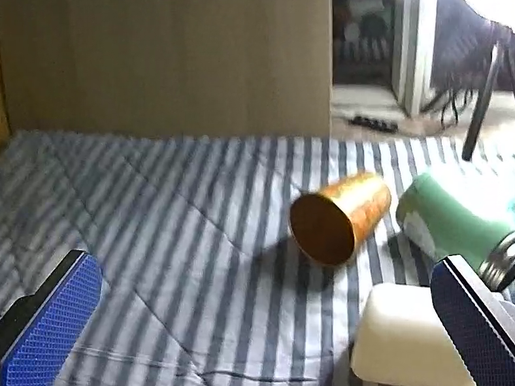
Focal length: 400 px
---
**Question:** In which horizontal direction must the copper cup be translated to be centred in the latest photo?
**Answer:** Left.

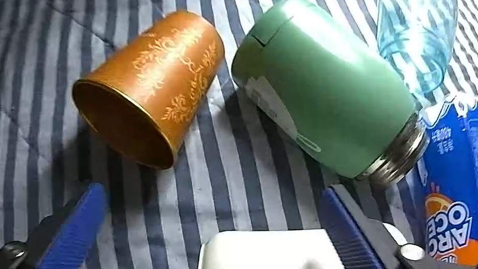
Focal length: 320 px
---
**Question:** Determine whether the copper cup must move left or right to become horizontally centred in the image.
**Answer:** Right.

